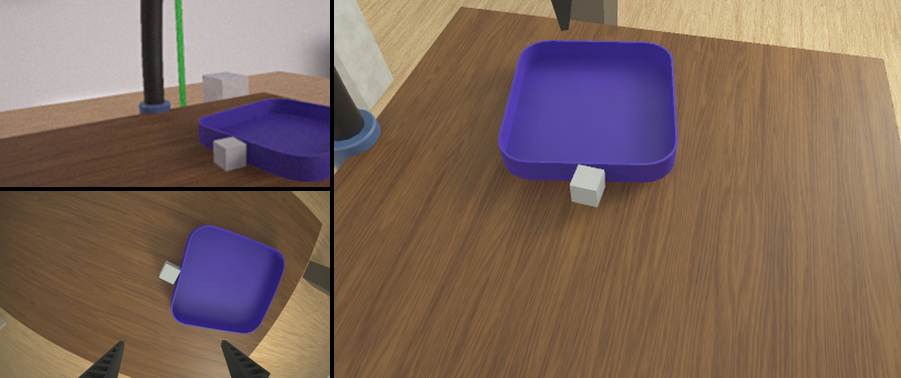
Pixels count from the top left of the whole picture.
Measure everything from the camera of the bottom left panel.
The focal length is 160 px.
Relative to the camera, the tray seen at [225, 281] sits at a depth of 0.42 metres.
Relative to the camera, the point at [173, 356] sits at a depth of 0.52 metres.
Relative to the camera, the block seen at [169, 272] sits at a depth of 0.38 metres.
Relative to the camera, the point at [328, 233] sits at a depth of 1.09 metres.
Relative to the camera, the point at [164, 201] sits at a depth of 0.36 metres.
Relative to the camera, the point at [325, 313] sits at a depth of 1.42 metres.
